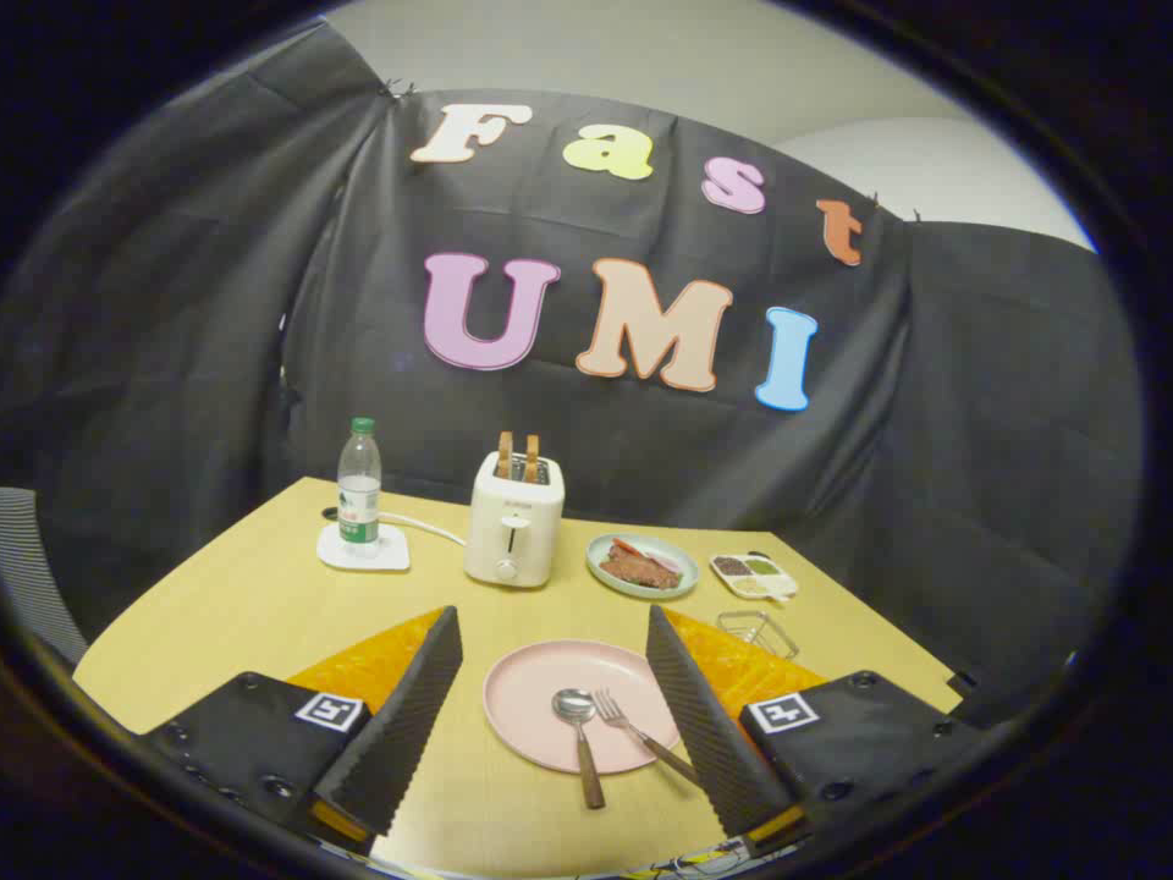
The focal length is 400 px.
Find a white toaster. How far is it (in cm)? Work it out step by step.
Location: (515, 509)
Endpoints: (471, 512), (558, 526)
Size in the image = √((558 − 471)² + (526 − 512)²) = 88 px
Physical size ≈ 11.7 cm
Distance = focal length × physical size ÷ size in the image = 400 × 11.7 ÷ 88 = 53.2 cm
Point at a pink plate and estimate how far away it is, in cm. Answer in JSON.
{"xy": [546, 667], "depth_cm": 38.2}
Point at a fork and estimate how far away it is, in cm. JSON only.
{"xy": [606, 704], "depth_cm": 34.1}
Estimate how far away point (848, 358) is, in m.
0.930
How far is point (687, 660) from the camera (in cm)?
9.9
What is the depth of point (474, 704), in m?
0.317
